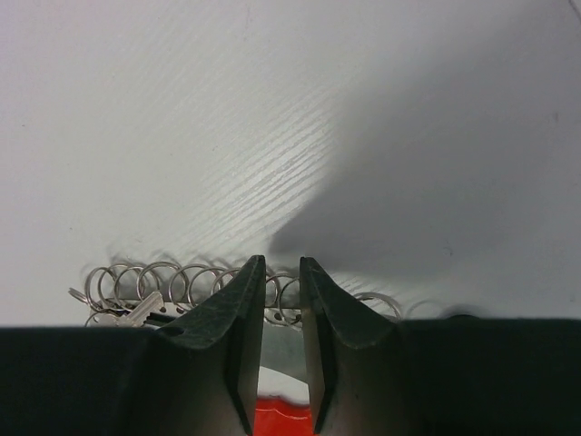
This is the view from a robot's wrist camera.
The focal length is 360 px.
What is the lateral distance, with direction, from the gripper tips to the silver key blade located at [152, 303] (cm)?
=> left 7 centimetres
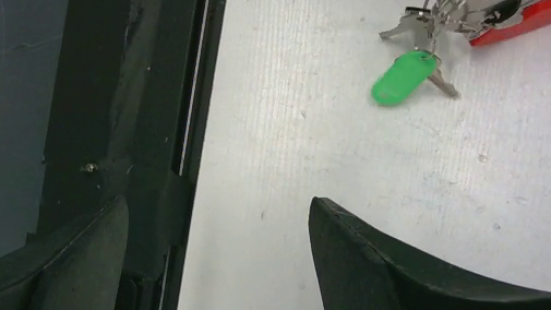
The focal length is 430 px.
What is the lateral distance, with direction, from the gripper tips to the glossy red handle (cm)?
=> right 19 centimetres
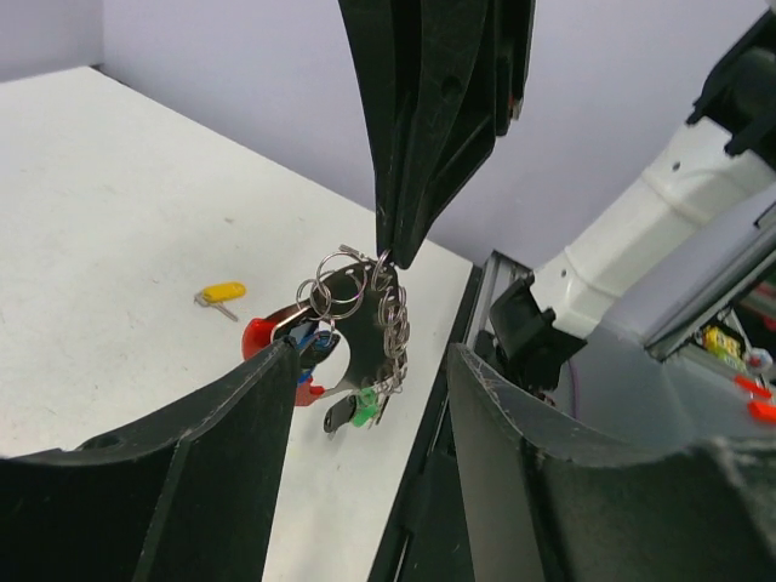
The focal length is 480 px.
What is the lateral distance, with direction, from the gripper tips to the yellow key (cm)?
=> left 17 centimetres
